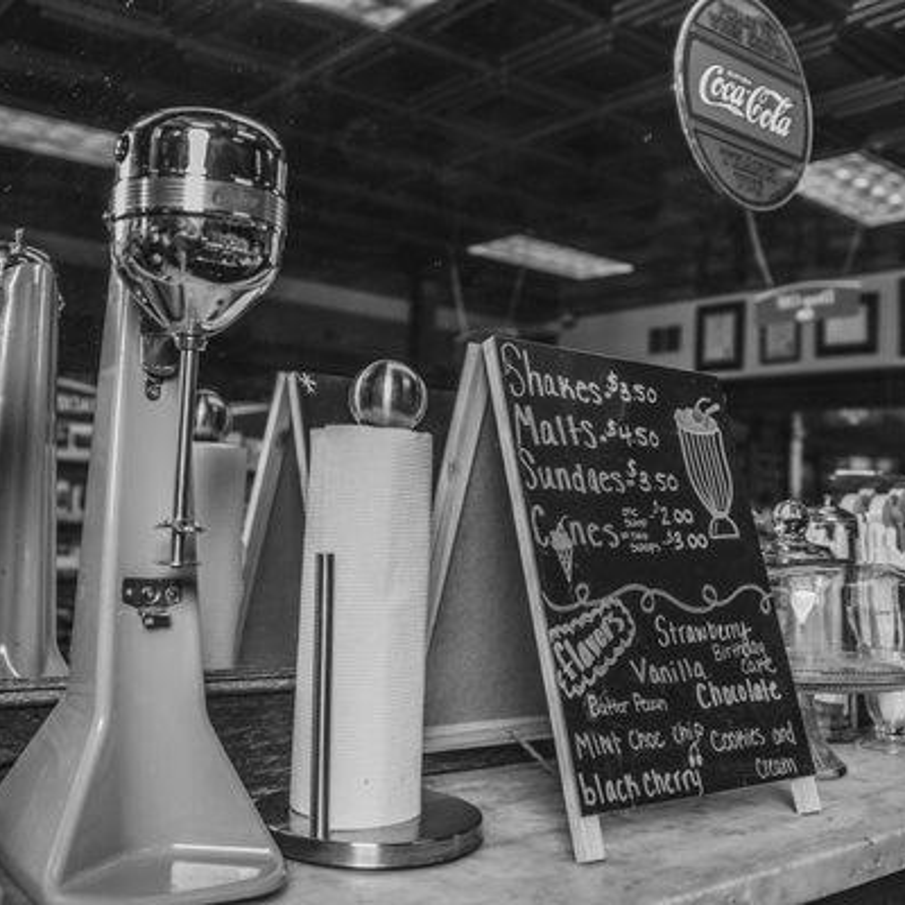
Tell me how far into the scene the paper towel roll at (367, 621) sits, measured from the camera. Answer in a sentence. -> In camera coordinates, the paper towel roll at (367, 621) has a depth of 1.02m.
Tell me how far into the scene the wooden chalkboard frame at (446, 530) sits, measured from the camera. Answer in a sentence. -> In camera coordinates, the wooden chalkboard frame at (446, 530) has a depth of 1.17m.
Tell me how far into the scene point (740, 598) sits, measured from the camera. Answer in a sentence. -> In camera coordinates, point (740, 598) has a depth of 1.24m.
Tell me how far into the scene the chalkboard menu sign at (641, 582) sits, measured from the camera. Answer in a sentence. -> In camera coordinates, the chalkboard menu sign at (641, 582) has a depth of 1.17m.
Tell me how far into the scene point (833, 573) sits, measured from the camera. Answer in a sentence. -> In camera coordinates, point (833, 573) has a depth of 1.42m.
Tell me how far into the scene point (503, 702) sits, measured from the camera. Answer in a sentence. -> In camera coordinates, point (503, 702) has a depth of 1.21m.
